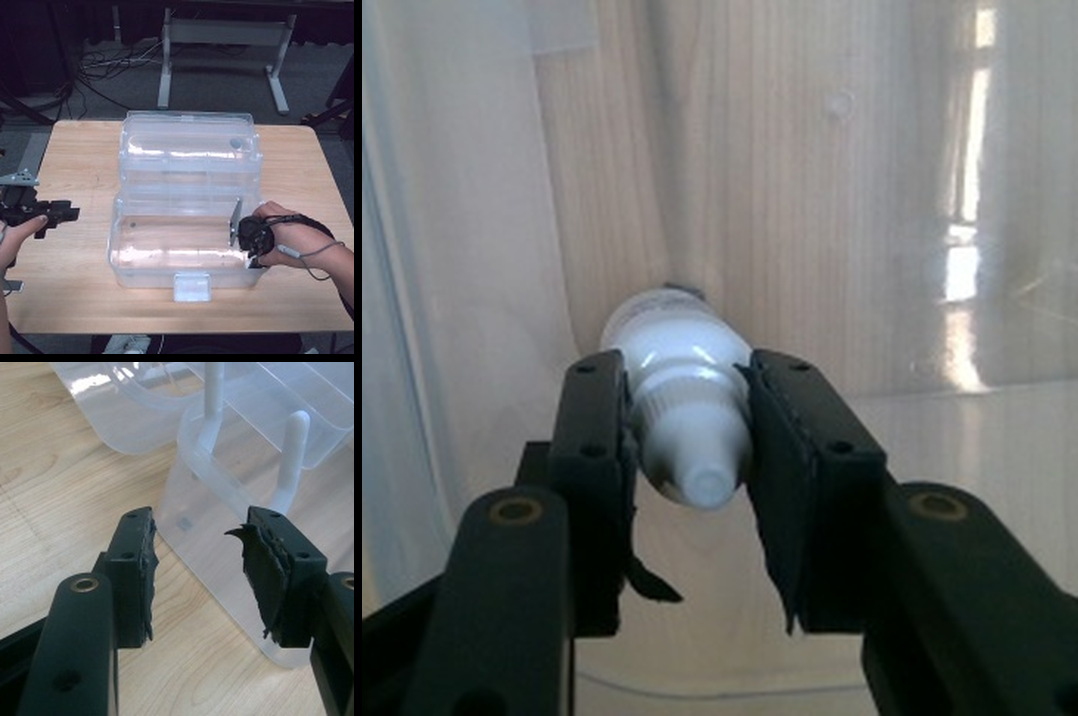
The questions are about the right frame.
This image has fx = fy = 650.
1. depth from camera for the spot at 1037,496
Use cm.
It's 18.8cm away.
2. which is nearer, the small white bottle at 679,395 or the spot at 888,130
That would be the small white bottle at 679,395.
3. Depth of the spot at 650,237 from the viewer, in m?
0.158m from the camera.
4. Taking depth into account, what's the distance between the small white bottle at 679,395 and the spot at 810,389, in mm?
Somewhere around 18mm.
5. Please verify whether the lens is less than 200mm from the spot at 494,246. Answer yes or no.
yes
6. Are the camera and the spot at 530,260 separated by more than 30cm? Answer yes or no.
no
